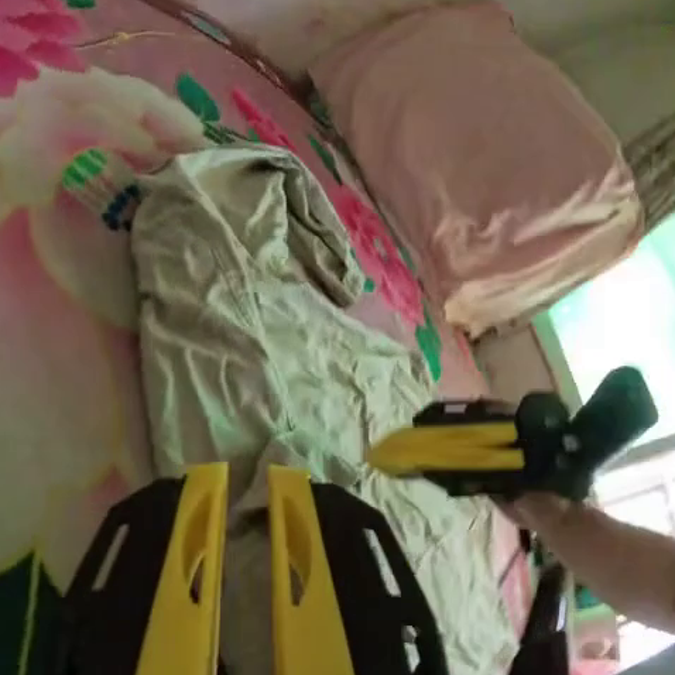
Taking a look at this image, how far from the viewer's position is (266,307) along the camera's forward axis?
36.1 centimetres

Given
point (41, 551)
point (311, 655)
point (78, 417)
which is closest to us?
point (311, 655)

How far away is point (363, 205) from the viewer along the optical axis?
107.1 cm

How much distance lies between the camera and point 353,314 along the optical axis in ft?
1.955

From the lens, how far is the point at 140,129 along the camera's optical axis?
1.283 feet

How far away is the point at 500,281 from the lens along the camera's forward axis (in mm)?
1201

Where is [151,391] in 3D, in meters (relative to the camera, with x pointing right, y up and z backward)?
(-0.106, -0.027, -0.212)

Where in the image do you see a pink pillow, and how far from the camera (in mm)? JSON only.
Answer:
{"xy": [483, 151], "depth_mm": 1137}

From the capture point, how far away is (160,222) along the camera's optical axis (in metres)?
0.281

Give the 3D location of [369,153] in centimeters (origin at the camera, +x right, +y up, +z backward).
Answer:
(11.5, 57.3, -122.3)

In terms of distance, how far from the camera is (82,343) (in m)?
0.201

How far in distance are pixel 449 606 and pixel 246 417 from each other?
36.6cm

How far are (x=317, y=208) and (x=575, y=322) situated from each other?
134.4 centimetres

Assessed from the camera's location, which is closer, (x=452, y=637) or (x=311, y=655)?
(x=311, y=655)

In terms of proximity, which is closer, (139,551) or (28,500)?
(139,551)

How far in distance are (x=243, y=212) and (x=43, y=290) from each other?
0.796 feet

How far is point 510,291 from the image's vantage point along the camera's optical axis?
1271 millimetres

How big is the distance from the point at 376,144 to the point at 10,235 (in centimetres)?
119.3
